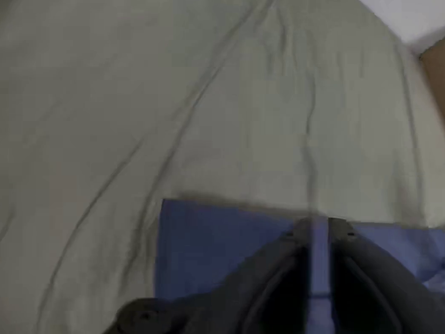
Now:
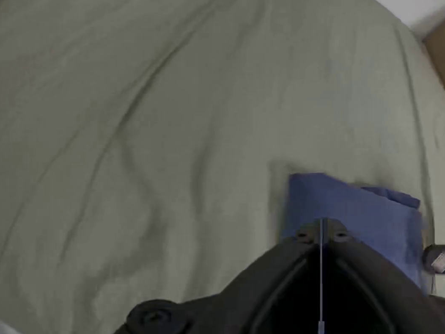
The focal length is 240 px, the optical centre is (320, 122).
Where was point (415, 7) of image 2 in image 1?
[414, 27]
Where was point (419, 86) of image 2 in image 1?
[417, 107]
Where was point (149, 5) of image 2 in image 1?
[181, 24]
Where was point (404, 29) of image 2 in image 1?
[403, 48]
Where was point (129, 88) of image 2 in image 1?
[173, 119]
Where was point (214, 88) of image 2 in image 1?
[253, 119]
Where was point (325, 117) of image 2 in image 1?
[346, 144]
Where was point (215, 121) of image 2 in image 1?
[259, 153]
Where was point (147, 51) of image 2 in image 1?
[186, 77]
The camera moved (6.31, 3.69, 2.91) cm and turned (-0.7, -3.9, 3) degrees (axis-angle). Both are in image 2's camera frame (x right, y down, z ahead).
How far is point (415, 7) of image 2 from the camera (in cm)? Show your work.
Same point in image 1: (414, 27)
Lens distortion: too large to triangulate
Estimated depth ≈ 108.4 cm
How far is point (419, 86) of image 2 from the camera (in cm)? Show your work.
Same point in image 1: (417, 107)
Lens distortion: too large to triangulate
Estimated depth ≈ 73.0 cm
